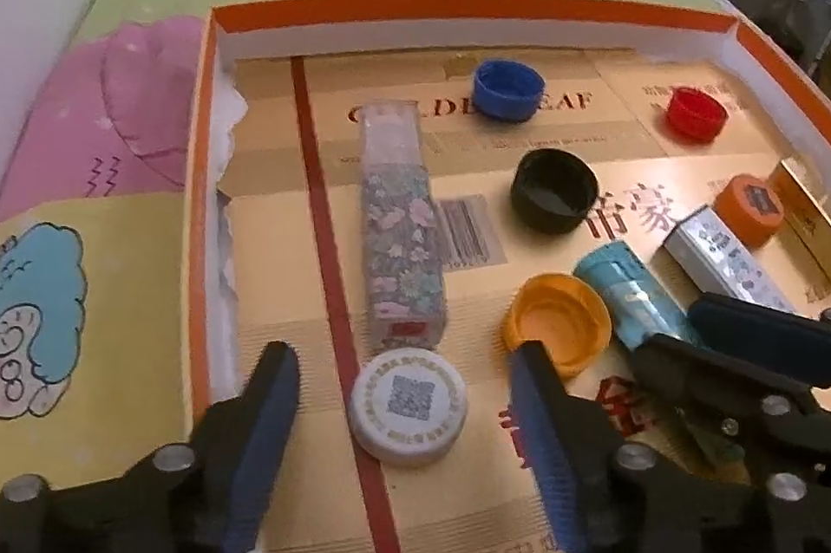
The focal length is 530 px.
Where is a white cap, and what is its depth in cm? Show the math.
Position in the image: (407, 411)
Opposite edges: (356, 379), (458, 434)
Size in pixels = sqrt((458 - 356)**2 + (434 - 379)**2) = 116 px
True size ~ 2.9 cm
Distance from the camera = focal length * true size / size in pixels = 530 * 2.9 / 116 = 13.2 cm
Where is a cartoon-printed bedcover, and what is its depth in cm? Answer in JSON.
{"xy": [65, 383], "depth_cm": 12.8}
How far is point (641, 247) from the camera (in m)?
0.178
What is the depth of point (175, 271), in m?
0.159
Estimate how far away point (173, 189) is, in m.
0.181
